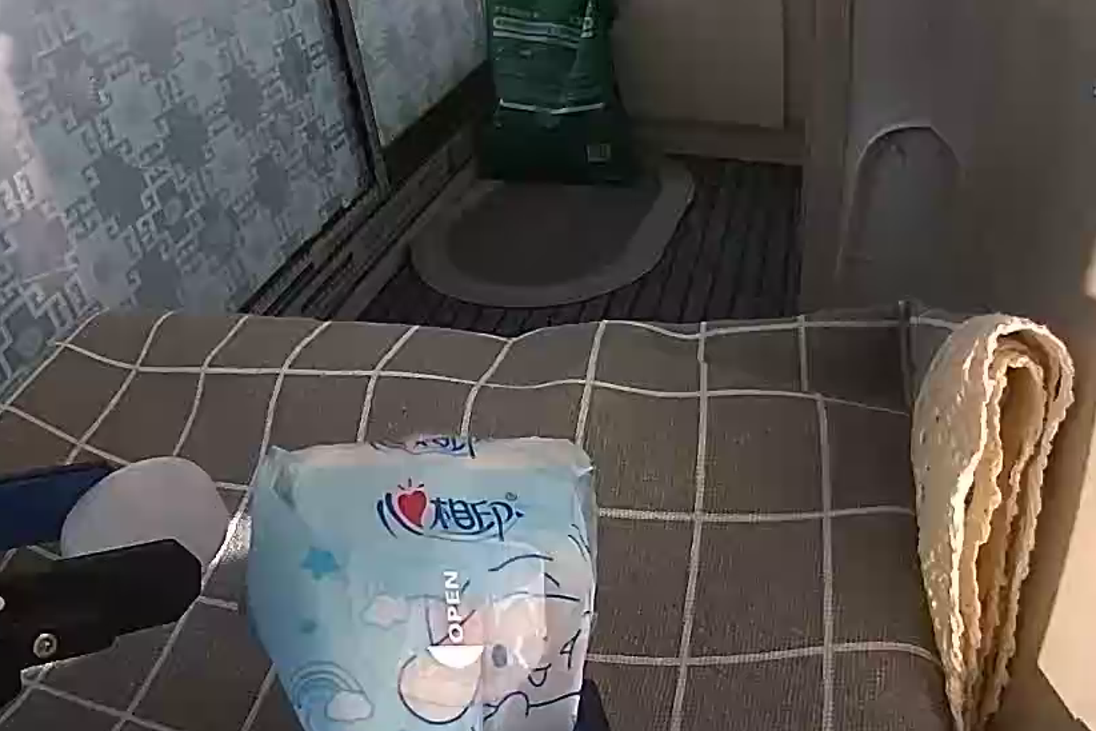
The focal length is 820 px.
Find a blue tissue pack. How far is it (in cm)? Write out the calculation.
Location: (420, 587)
Opposite edges: (283, 687), (580, 682)
Size in the image = sqrt((580 - 283)**2 + (687 - 682)**2) = 297 px
Real size ~ 4.0 cm
Depth = focal length * real size / size in the image = 820 * 4.0 / 297 = 11.0 cm
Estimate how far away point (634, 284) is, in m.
1.07
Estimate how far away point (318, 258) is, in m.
1.02
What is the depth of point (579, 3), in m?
1.16
